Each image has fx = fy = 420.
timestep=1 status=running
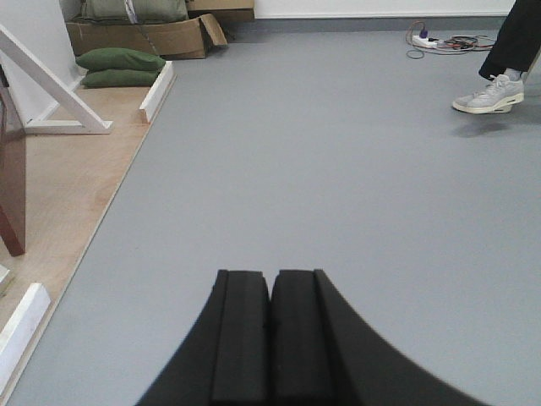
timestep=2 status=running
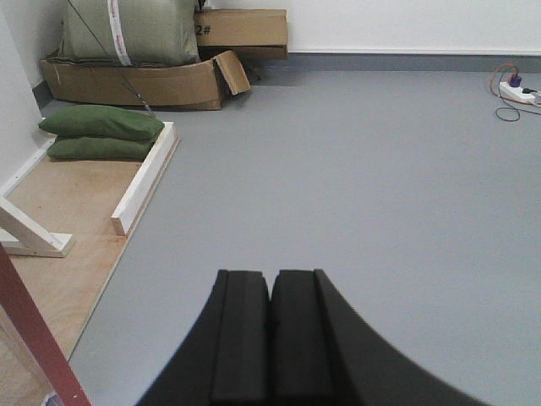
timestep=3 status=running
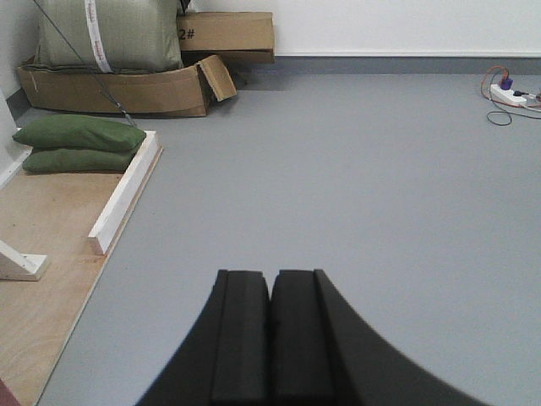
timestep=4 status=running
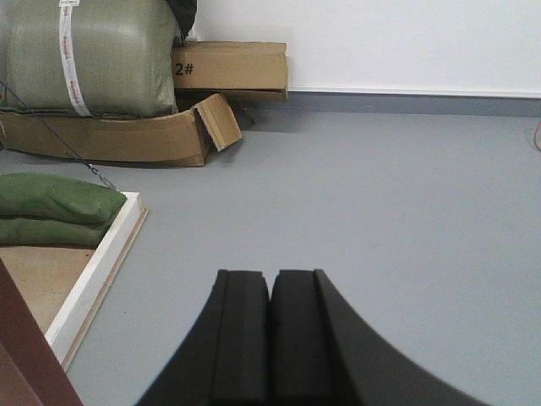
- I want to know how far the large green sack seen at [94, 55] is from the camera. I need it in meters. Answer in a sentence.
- Seen from the camera, the large green sack seen at [94, 55] lies at a depth of 1.54 meters.
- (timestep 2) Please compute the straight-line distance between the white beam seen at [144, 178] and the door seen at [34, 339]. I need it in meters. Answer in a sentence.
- The distance separating the white beam seen at [144, 178] and the door seen at [34, 339] is roughly 0.93 meters.
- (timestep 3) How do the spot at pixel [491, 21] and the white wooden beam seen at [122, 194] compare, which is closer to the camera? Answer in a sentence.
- Of the spot at pixel [491, 21] and the white wooden beam seen at [122, 194], the lower depth value goes to the white wooden beam seen at [122, 194].
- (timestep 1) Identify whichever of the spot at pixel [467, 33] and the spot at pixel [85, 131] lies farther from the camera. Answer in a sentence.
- Given the spot at pixel [467, 33] and the spot at pixel [85, 131], the farther one from the lens is the spot at pixel [467, 33].
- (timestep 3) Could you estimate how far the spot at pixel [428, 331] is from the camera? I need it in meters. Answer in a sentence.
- The estimated depth of the spot at pixel [428, 331] from the camera is 1.13 meters.
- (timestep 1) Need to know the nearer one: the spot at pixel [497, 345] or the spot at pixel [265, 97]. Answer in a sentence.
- From the camera's viewpoint, the closer of the spot at pixel [497, 345] and the spot at pixel [265, 97] is the spot at pixel [497, 345].
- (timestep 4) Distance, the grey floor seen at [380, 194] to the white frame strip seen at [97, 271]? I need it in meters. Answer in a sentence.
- A string stretched from the grey floor seen at [380, 194] to the white frame strip seen at [97, 271] would measure 1.04 meters.
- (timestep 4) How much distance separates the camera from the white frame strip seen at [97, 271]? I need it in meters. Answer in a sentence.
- From the look of it, the white frame strip seen at [97, 271] is 1.23 meters from the camera.
